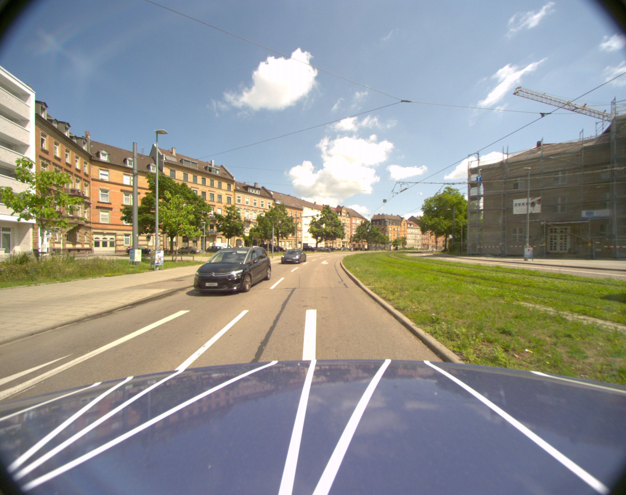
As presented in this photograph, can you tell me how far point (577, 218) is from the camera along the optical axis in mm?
25760

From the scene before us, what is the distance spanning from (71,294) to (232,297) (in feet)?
17.8

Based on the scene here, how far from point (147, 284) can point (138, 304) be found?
394cm

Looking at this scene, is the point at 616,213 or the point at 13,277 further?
the point at 616,213

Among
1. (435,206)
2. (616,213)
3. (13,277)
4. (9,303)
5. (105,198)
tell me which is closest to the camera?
(9,303)

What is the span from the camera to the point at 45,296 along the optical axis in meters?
7.06

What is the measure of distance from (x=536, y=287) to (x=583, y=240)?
29.1 metres

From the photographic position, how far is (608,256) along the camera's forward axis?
960 inches

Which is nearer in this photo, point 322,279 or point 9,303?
point 9,303

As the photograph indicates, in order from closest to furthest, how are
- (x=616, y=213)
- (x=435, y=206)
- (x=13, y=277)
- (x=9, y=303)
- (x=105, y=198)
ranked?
(x=9, y=303)
(x=13, y=277)
(x=616, y=213)
(x=105, y=198)
(x=435, y=206)

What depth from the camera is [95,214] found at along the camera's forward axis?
3694 cm

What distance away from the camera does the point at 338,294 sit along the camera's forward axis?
7.92 metres

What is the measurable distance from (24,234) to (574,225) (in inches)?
2475

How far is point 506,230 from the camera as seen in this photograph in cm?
2978

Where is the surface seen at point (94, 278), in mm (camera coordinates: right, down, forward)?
(-10280, 1317, 10267)

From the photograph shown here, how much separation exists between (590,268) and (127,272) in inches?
1117

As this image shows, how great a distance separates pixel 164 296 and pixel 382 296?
745 centimetres

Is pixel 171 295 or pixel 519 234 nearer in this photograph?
pixel 171 295

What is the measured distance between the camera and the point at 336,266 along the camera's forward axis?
18687 millimetres

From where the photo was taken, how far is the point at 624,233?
77.9ft

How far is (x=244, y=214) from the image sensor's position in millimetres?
59595

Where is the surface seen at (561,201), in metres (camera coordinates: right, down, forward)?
(30.07, -5.85, 26.73)

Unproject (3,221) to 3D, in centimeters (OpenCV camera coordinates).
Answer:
(-3144, -287, 2229)
